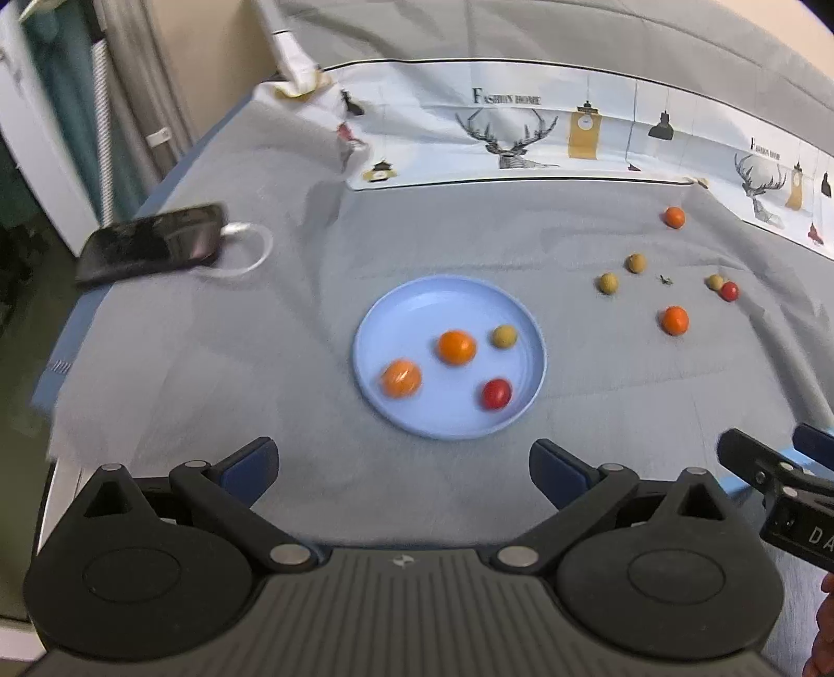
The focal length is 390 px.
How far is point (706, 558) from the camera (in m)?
0.05
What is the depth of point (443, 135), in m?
0.63
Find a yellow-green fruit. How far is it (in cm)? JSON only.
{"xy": [504, 336], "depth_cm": 40.8}
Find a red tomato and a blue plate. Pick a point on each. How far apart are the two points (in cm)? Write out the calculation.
Red tomato: pixel (728, 291), depth ≈ 44.4 cm
Blue plate: pixel (417, 313), depth ≈ 44.3 cm
Difference in the image plane ≈ 49.0 cm
Depth difference = 44.4 - 44.3 = 0.1 cm
Straight-line distance = √(difference in the image plane² + depth difference²) = √(49.0² + 0.1²) = 49.0 cm
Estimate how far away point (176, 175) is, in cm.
36.9
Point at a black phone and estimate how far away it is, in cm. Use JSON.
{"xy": [151, 242], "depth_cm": 29.2}
